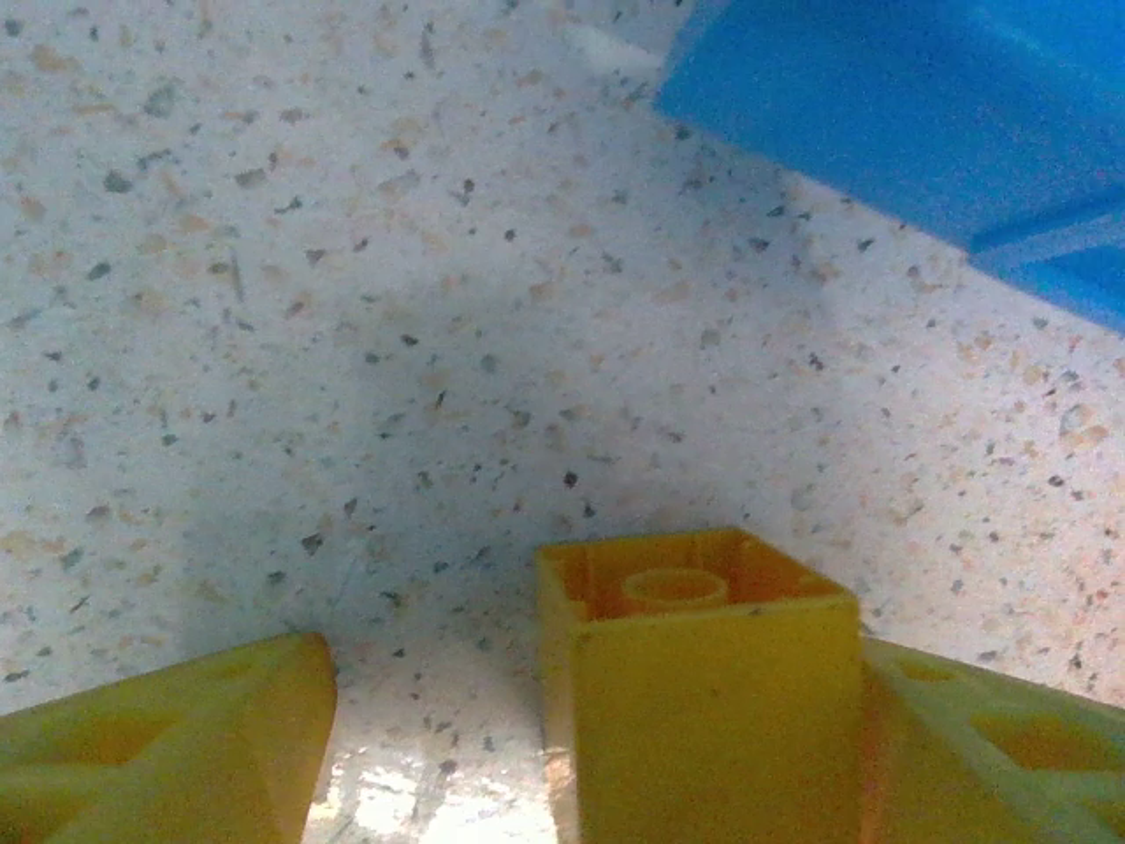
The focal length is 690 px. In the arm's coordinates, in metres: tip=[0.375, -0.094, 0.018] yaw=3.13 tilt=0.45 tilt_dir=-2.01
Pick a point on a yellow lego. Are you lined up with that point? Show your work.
Yellow lego: at (704, 704)
Where the gripper would land: (571, 672)
Error right in the image ≈ 0.008 m
Error up in the image ≈ 0.008 m (measured in the arm's xy plane; from this camera angle, the point appears below the landing spot)
Image right, in the arm's axes = (cos(yaw), sin(yaw)) = (cos(3.13), sin(3.13)) = (-1.000, 0.012)
Image up, in the arm's axes = (-sin(yaw), cos(yaw)) = (-0.012, -1.000)
Move = error right * image right + error up * image up = 0.008 * (-1.000, 0.012) + 0.008 * (-0.012, -1.000) = (-0.008, -0.008) m
Target = tip + move = (0.375, -0.094) + (-0.008, -0.008) = (0.367, -0.102) m
Distance to move = sqrt((-0.008)^2 + (-0.008)^2) = 0.011 m
Lined up (within 0.02 m)? 0.011 < 0.02, so yes
